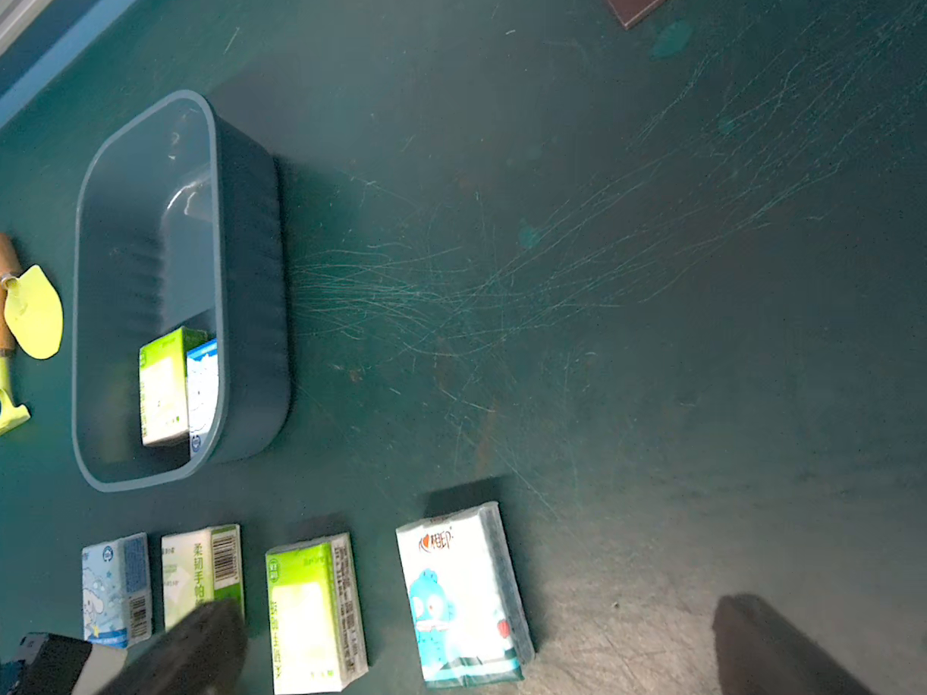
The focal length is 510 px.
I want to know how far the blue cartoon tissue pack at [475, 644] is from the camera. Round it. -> approx. 25 cm
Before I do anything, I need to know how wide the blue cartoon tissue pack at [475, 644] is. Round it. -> approx. 6 cm
